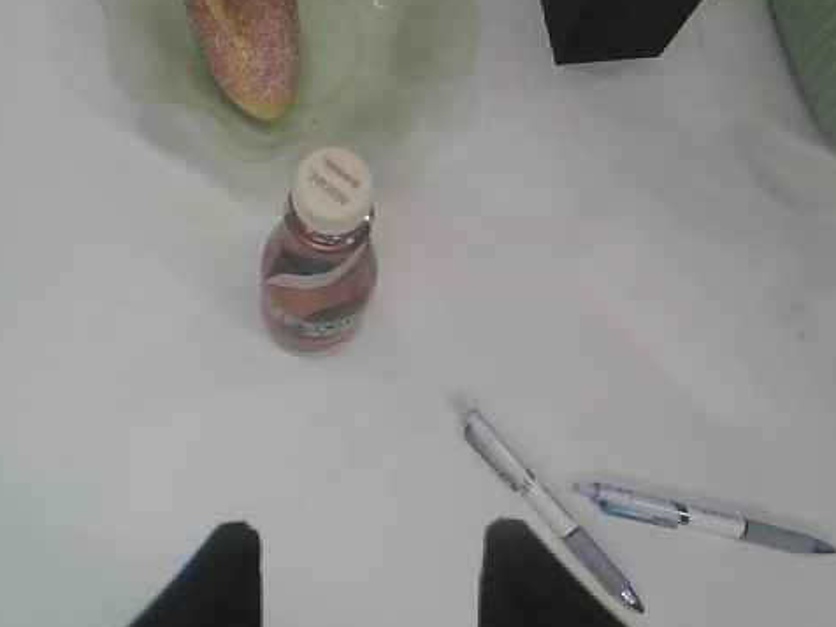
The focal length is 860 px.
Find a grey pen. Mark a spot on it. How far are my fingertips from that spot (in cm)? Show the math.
Where the fingertips would meet: at (372, 583), depth ≈ 12.0 cm
Grey pen: at (508, 464), depth ≈ 47.2 cm
Forward = object depth - fingertip depth = 47.2 - 12.0 = 35.2 cm
Right of the fingertips ≈ 8.1 cm
Down from the fingertips ≈ 2.8 cm
Straight-line distance = √(forward² + right² + down²) = √(35.2² + 8.1² + 2.8²) = 36.2 cm
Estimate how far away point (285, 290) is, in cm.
40.2
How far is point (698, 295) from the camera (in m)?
0.518
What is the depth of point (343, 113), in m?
0.523
